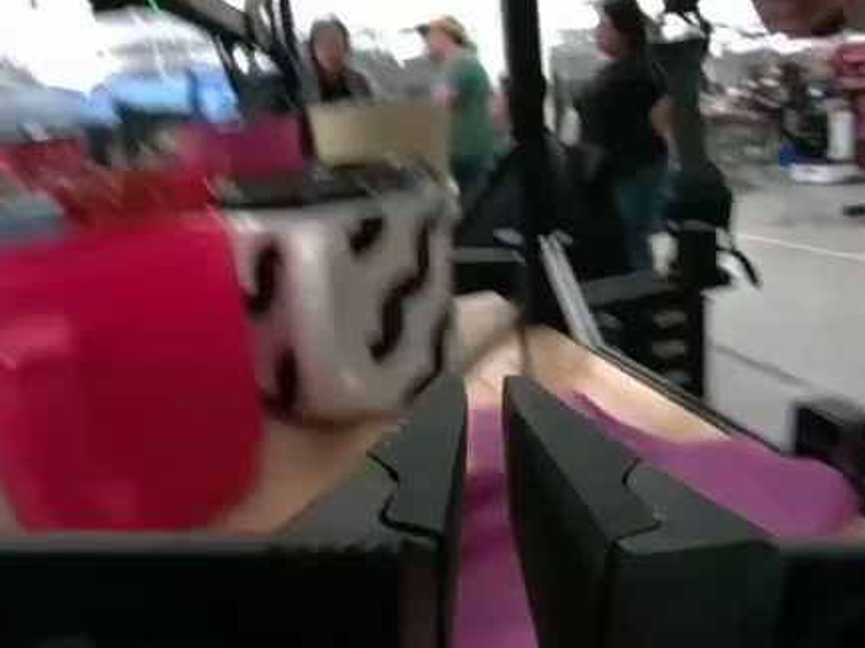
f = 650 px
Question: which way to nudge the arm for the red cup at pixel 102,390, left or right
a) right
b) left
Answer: b

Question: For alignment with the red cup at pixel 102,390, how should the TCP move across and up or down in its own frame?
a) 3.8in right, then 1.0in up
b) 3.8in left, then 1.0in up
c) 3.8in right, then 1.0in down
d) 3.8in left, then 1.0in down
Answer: d

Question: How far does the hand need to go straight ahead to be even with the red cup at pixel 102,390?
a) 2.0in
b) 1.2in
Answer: a

